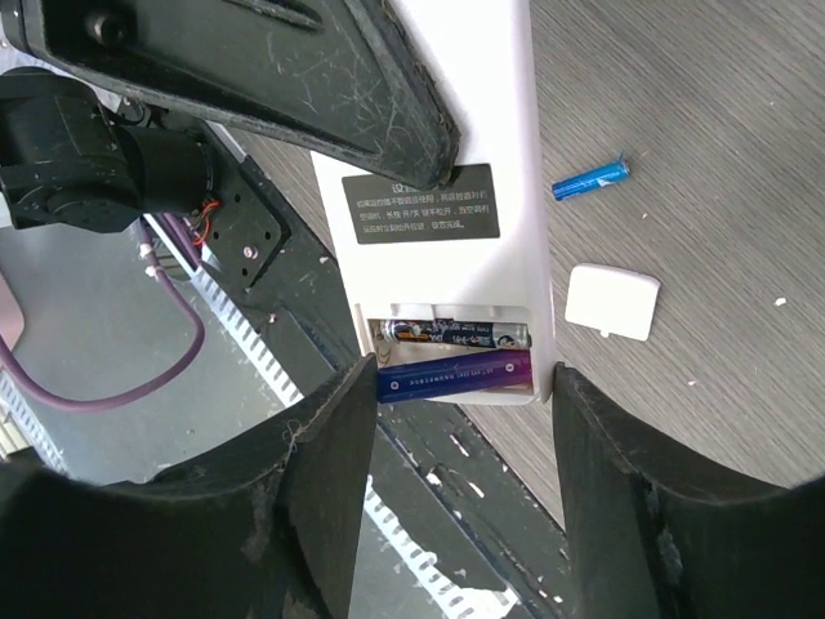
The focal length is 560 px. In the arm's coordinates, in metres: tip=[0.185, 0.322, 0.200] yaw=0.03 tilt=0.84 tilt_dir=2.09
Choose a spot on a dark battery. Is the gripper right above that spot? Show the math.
Dark battery: at (505, 335)
Going straight down, the gripper lands at: (464, 374)
Offset right in the image ≈ 0.012 m
Offset up in the image ≈ 0.012 m
Image right, in the arm's axes = (cos(yaw), sin(yaw)) = (cos(0.03), sin(0.03)) = (1.000, 0.030)
Image up, in the arm's axes = (-sin(yaw), cos(yaw)) = (-0.030, 1.000)
Move = offset right × image right + offset up × image up = 0.012 × (1.000, 0.030) + 0.012 × (-0.030, 1.000) = (0.012, 0.012) m
Goal = tip + move = (0.185, 0.322) + (0.012, 0.012) = (0.197, 0.334) m
Length of the move = √(0.012² + 0.012²) = 0.017 m
Lined up (within 0.02 m)? 0.017 < 0.02, so yes
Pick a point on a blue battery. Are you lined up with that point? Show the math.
Blue battery: at (603, 177)
Going straight down, the gripper lands at: (464, 374)
Offset right in the image ≈ -0.011 m, ignoring height (the point only appears right of the landing spot because of the viewpoint)
Offset up in the image ≈ 0.064 m
Image right, in the arm's axes = (cos(yaw), sin(yaw)) = (cos(0.03), sin(0.03)) = (1.000, 0.030)
Image up, in the arm's axes = (-sin(yaw), cos(yaw)) = (-0.030, 1.000)
Move = offset right × image right + offset up × image up = -0.011 × (1.000, 0.030) + 0.064 × (-0.030, 1.000) = (-0.013, 0.064) m
Goal = tip + move = (0.185, 0.322) + (-0.013, 0.064) = (0.172, 0.386) m
Length of the move = √((-0.013)² + 0.064²) = 0.065 m
Lined up (within 0.02 m)? 0.065 ≥ 0.02, so no
